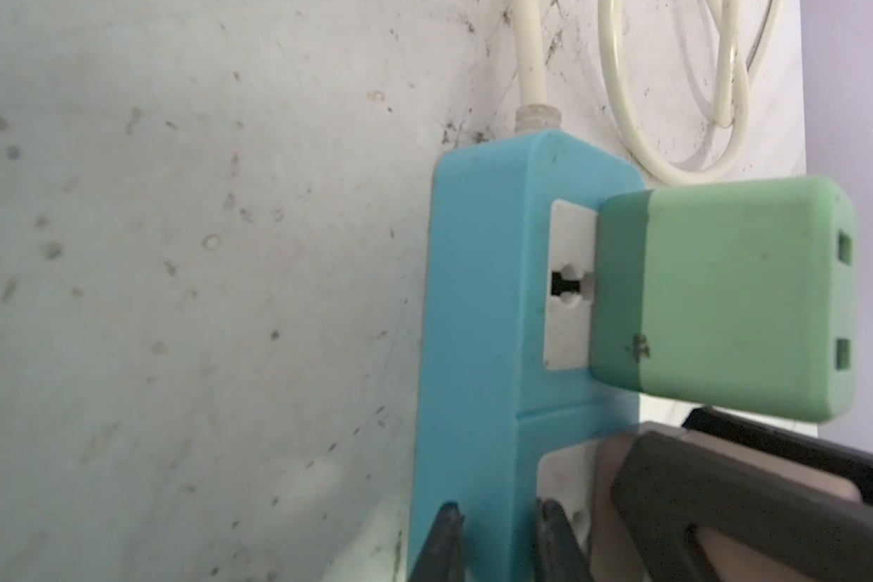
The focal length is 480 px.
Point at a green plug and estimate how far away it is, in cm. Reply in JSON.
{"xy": [727, 274], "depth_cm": 8.9}
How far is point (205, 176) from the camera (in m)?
0.082
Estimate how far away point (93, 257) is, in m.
0.071
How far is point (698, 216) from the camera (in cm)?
9.3
